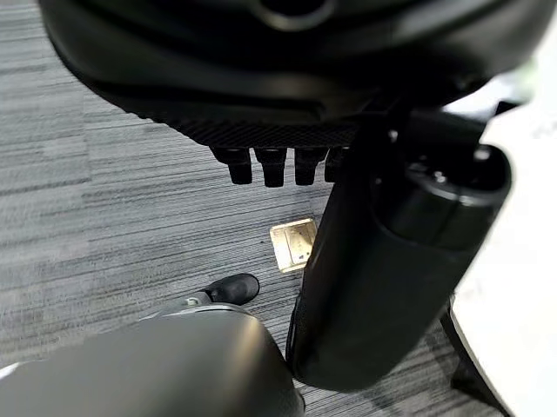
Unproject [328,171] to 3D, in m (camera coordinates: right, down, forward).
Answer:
(0.018, -0.024, 0.134)

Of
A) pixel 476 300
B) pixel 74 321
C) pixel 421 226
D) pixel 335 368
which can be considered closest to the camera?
pixel 421 226

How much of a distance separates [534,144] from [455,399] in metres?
0.63

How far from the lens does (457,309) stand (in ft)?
0.95

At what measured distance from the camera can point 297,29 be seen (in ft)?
0.14

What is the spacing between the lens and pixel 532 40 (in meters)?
0.04

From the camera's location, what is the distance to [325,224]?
6.7 cm

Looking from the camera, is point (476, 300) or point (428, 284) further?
point (476, 300)

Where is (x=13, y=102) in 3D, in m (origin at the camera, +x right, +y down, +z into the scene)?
(-0.651, -0.269, 0.592)

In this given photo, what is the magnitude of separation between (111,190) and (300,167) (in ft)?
2.02

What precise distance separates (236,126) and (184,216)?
1.928ft

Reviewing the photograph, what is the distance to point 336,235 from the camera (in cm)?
6.1

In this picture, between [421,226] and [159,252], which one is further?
[159,252]

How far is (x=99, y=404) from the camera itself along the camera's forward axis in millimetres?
65

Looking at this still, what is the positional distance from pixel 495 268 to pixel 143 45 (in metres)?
0.39

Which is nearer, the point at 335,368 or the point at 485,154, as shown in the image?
the point at 485,154

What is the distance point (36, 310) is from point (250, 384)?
26.63 inches

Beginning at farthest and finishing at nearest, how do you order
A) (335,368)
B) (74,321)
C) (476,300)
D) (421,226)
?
(74,321)
(476,300)
(335,368)
(421,226)

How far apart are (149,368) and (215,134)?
0.07 meters

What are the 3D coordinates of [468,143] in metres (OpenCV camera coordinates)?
(0.033, -0.014, 0.050)

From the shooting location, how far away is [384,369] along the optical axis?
7.3 centimetres

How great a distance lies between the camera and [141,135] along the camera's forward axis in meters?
0.63

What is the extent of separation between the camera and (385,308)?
0.06 metres
